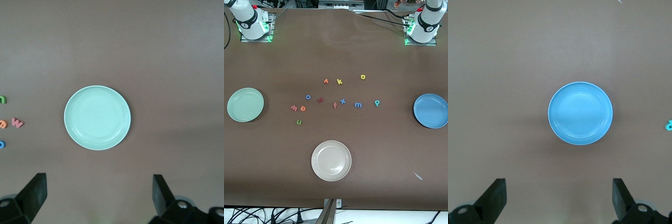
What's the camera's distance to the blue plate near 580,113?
The camera is 563 mm from the blue plate near 580,113.
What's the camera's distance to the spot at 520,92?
The camera is 573 mm from the spot at 520,92.
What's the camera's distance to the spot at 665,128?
The camera is 558 mm from the spot at 665,128.
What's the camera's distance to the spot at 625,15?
The camera is 508 mm from the spot at 625,15.
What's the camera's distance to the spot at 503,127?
The camera is 599 mm from the spot at 503,127.
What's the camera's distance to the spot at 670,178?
The camera is 587 mm from the spot at 670,178.
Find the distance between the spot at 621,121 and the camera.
The depth is 565 mm.
